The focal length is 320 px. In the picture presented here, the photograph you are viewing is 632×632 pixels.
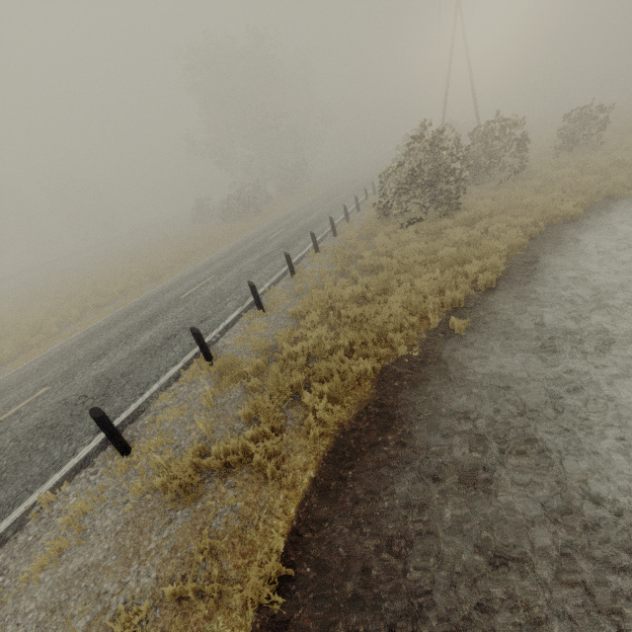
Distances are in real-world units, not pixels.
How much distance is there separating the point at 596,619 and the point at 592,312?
17.7 feet

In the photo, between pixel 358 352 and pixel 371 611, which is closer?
pixel 371 611

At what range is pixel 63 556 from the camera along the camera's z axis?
13.9ft

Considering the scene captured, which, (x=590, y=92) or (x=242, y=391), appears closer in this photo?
(x=242, y=391)

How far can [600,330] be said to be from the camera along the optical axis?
5.77 m

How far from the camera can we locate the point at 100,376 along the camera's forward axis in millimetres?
8180

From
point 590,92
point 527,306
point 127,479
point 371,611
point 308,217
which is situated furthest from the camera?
point 590,92

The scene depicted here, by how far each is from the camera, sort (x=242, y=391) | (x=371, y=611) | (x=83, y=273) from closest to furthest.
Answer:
(x=371, y=611), (x=242, y=391), (x=83, y=273)

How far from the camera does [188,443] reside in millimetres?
5527

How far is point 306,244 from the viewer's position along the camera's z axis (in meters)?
15.3

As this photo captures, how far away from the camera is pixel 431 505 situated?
12.7 feet

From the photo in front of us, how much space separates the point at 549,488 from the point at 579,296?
490 centimetres

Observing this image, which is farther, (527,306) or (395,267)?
(395,267)

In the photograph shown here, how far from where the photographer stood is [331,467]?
15.2ft

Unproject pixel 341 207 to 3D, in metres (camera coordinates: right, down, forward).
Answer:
(1.74, -7.46, 21.80)

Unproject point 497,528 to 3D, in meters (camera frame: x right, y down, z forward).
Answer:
(1.99, 2.34, 3.48)

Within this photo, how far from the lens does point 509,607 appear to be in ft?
9.58

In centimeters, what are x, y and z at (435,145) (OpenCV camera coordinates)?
(439, -623, 1156)
